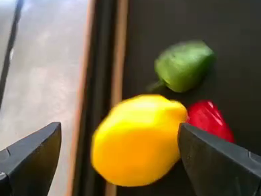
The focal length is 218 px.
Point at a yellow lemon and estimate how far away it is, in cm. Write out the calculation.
Location: (137, 140)
Edge pixels: (128, 186), (145, 94)
Span in pixels = √((145 - 128)² + (186 - 94)²) = 94 px
Real span ≈ 6.1 cm
Depth = focal length × real span / span in pixels = 218 × 6.1 / 94 = 14.1 cm
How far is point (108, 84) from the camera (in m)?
0.193
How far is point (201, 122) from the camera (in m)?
0.137
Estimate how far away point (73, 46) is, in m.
1.346
